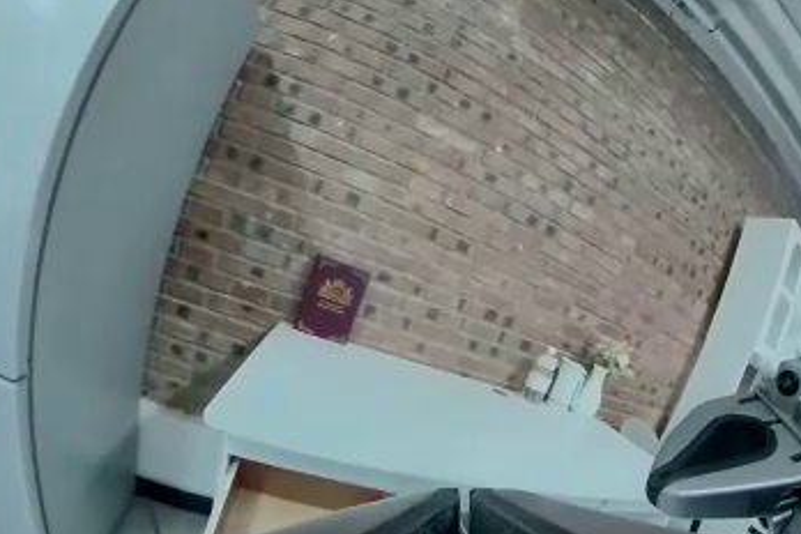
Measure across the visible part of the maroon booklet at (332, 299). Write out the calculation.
Physical span ≈ 15.4 cm
Edges: (305, 291), (358, 308)
Span in pixels = √((358 - 305)² + (308 - 291)²) = 56 px
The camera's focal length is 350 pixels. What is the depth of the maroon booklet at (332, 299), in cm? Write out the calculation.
Distance from the camera = focal length × physical span / span in pixels = 350 × 15.4 / 56 = 96.2 cm
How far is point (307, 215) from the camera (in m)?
0.907
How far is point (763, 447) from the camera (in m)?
0.173
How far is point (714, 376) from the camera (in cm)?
138.5
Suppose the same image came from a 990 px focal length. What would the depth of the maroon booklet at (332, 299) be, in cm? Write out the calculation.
Distance from the camera = focal length × physical span / span in pixels = 990 × 15.4 / 56 = 272.2 cm
